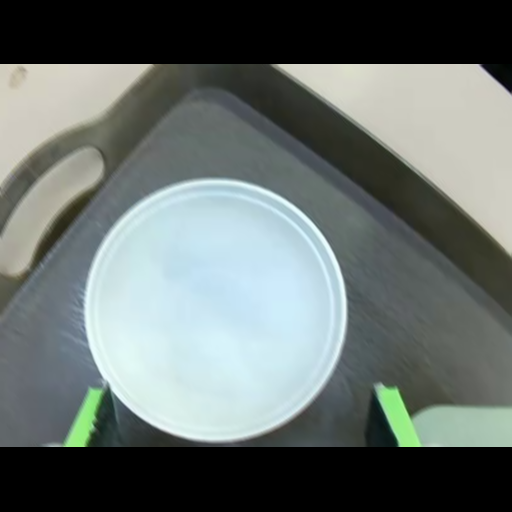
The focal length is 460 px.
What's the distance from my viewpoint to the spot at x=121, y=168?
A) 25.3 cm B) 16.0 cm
A) 25.3 cm
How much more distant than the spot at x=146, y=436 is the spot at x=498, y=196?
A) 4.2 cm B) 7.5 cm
B) 7.5 cm
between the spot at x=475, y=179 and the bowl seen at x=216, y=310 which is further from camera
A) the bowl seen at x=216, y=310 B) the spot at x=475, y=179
B) the spot at x=475, y=179
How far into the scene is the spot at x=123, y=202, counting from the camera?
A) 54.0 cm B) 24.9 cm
B) 24.9 cm
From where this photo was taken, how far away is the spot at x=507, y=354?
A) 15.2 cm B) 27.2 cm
B) 27.2 cm
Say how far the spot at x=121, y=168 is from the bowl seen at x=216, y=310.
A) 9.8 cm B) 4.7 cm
A) 9.8 cm
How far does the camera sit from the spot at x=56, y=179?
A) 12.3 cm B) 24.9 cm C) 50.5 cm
B) 24.9 cm
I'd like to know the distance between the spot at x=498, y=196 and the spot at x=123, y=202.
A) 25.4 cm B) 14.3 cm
A) 25.4 cm
